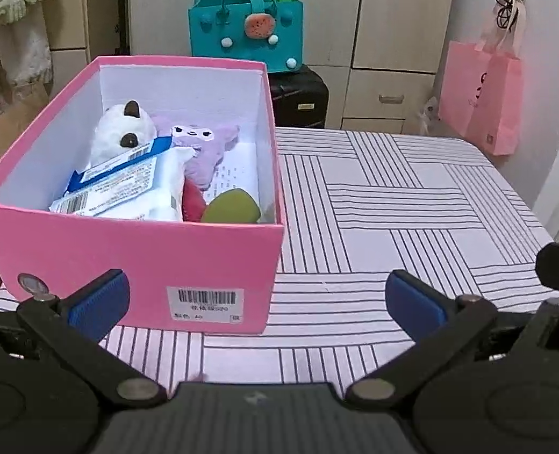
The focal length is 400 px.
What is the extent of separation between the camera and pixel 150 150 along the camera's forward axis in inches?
13.58

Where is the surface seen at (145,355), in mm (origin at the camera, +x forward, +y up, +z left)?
(272, -96, 96)

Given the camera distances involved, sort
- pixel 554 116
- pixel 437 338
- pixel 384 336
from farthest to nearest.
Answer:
pixel 554 116 > pixel 384 336 > pixel 437 338

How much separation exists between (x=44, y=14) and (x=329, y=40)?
0.961 metres

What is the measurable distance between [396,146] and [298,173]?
17.6cm

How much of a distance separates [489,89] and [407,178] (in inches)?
27.15

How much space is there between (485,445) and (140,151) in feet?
1.188

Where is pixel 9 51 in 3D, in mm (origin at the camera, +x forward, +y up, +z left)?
(962, 531, 848)

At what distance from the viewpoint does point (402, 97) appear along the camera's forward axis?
1.375 meters

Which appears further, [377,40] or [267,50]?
[377,40]

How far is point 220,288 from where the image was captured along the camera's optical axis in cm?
25.5

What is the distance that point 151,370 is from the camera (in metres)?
0.264

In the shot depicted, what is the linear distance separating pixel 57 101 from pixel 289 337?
29.8cm

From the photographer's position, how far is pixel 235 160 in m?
0.472

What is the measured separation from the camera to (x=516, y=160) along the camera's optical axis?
96.4 cm

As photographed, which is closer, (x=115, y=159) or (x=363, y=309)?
(x=363, y=309)

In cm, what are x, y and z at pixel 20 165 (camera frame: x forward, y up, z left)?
(26.9, 4.4, 20.6)

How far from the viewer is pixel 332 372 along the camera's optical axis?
0.282 metres

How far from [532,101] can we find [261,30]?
0.742m

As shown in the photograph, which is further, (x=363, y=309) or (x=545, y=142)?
(x=545, y=142)

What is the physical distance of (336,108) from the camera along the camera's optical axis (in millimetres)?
1357

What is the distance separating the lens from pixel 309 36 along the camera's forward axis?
3.818 ft

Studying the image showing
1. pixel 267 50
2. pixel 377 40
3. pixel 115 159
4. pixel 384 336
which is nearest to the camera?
pixel 384 336
